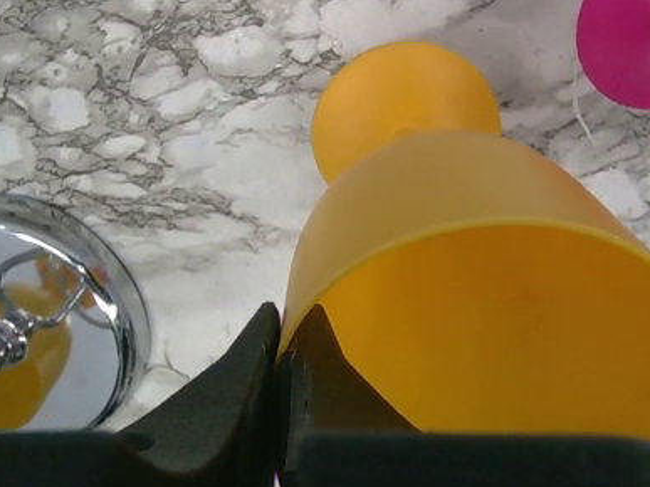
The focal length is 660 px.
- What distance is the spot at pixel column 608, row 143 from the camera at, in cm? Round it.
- 31 cm.
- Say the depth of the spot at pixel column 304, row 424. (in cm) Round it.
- 8 cm.
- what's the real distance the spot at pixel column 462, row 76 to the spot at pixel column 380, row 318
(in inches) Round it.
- 4 in.
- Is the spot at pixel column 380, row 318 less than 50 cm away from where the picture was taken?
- Yes.
